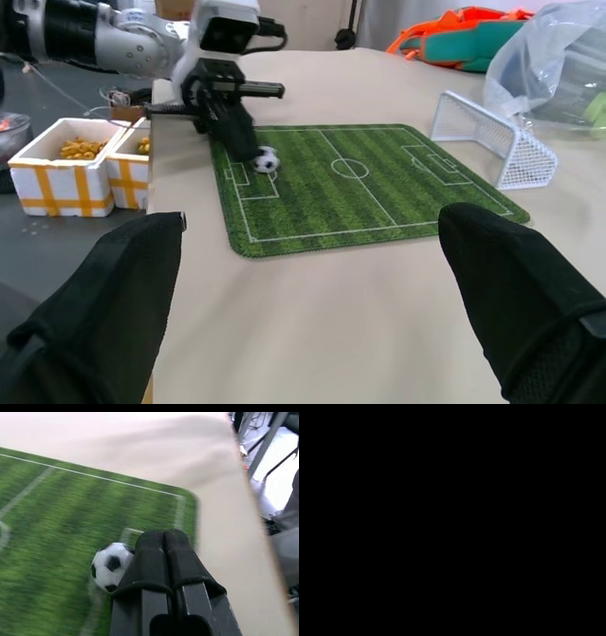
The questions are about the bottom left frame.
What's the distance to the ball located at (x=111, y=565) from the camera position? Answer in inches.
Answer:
4.2
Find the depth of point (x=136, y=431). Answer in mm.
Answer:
284
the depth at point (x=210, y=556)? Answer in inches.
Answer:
5.6
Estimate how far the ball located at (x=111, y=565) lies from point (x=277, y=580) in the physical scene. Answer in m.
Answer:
0.095
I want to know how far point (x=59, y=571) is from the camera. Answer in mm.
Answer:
117
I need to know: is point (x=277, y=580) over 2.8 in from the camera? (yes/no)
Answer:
yes
